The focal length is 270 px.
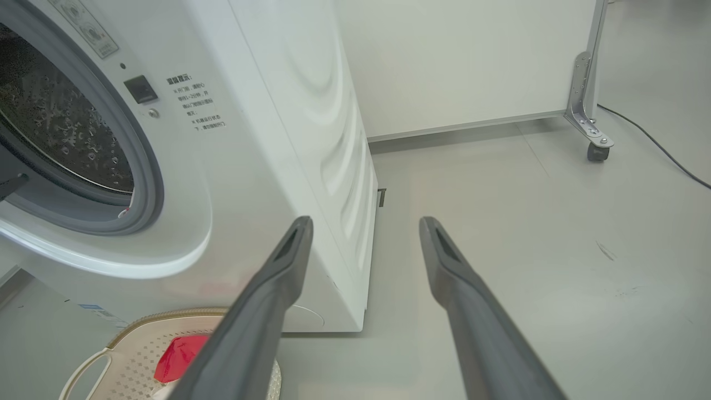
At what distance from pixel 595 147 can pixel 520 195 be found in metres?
0.220

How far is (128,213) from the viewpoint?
340 mm

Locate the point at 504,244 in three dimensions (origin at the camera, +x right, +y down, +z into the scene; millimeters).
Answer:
(318, 49, 566)

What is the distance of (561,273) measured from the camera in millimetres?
489

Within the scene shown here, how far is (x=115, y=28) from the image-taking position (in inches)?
7.77

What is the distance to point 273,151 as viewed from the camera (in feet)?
0.838

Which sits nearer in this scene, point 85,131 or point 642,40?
point 85,131

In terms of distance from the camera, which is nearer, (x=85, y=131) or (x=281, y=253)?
(x=281, y=253)

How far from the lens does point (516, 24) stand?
25.17 inches

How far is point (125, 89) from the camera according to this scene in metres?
0.234

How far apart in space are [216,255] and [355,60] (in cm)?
64.7

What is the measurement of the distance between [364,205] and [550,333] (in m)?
0.399

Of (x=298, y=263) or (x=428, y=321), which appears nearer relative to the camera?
(x=298, y=263)

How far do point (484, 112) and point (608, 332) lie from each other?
628 mm

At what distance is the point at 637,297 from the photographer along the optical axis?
16.53 inches

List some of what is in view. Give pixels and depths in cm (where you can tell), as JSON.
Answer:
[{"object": "white wall panel", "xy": [461, 55], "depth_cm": 70.1}, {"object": "metal stand", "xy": [596, 150], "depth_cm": 64.7}, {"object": "black cable", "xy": [656, 143]}]

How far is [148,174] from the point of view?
0.960 ft

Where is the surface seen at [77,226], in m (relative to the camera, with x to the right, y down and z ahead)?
(-0.390, 0.008, 0.373)
